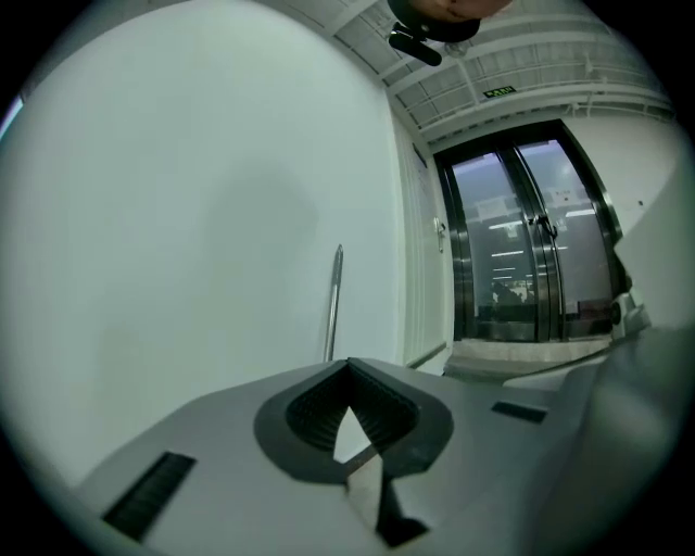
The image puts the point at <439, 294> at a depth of 1.2 metres.
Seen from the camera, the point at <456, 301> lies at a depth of 1.6 metres.
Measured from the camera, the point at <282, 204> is 0.3 metres away.
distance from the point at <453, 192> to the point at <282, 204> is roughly 2.4 metres
